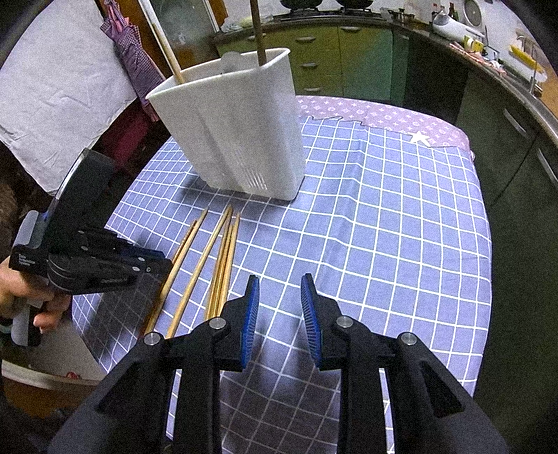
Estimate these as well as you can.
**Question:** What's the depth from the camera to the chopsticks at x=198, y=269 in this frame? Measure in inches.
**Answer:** The depth is 9.0 in.

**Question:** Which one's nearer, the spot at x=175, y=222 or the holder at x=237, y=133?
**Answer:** The holder at x=237, y=133 is closest.

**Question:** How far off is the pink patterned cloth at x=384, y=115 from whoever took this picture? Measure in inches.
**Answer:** 12.0 in.

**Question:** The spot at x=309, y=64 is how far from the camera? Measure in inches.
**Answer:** 48.2 in.

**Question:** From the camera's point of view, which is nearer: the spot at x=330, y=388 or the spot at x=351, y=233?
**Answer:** The spot at x=330, y=388, it seems.

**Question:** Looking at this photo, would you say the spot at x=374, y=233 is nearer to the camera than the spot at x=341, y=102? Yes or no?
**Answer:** Yes.

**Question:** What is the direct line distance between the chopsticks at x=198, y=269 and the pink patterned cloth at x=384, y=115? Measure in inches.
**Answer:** Close to 14.9 in.

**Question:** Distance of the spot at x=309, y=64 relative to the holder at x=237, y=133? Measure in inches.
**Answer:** About 62.1 in apart.

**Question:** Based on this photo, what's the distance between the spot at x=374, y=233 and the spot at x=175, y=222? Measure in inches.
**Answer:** Looks like 9.9 in.

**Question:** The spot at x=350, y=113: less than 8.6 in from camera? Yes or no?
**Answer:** No.

